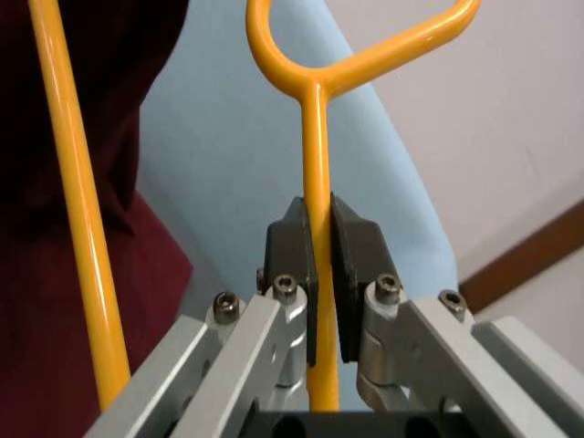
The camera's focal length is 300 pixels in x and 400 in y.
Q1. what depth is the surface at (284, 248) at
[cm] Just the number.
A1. 10.2

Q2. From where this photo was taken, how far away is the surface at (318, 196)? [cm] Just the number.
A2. 12.7

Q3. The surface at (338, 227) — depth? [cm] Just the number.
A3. 11.2

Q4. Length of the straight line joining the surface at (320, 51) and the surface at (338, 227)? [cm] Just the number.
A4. 39.0

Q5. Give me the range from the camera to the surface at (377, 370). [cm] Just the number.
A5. 8.8

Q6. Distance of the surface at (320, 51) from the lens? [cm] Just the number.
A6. 44.8

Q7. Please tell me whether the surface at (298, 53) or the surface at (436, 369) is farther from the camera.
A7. surface at (298, 53)

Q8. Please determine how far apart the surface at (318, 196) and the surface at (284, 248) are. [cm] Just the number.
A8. 3.2

